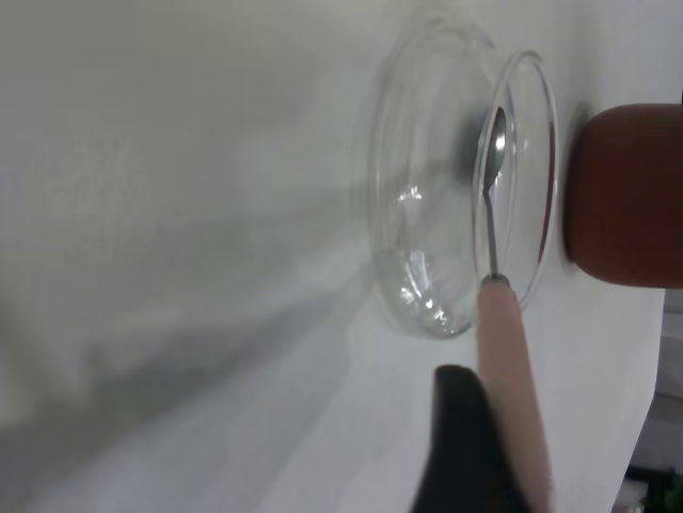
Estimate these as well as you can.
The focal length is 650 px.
The spot at column 56, row 315 — depth? Answer in a sentence. It's about 9.6 cm away.
The spot at column 219, row 114 — depth? Answer in a sentence. It's about 12.0 cm away.
The spot at column 604, row 198 — depth? Answer in a sentence. It's about 30.5 cm away.
The spot at column 498, row 140 — depth? Answer in a sentence. It's about 24.0 cm away.
The spot at column 473, row 31 — depth? Answer in a sentence. It's about 21.5 cm away.
The spot at column 8, row 282 — depth? Answer in a sentence. It's about 8.9 cm away.
